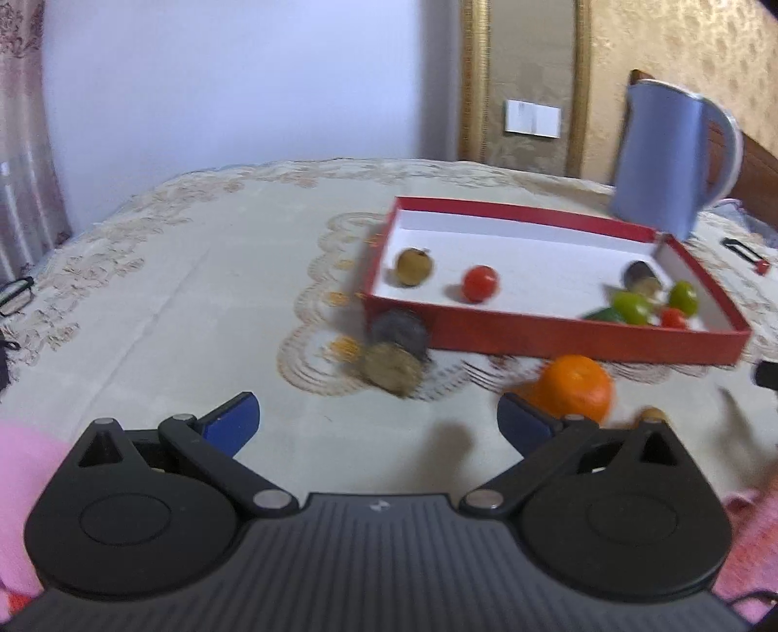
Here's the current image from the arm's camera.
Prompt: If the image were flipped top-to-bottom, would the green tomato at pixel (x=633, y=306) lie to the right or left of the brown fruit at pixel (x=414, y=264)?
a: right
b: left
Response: a

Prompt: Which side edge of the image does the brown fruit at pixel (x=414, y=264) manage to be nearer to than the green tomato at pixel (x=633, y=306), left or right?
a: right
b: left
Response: b

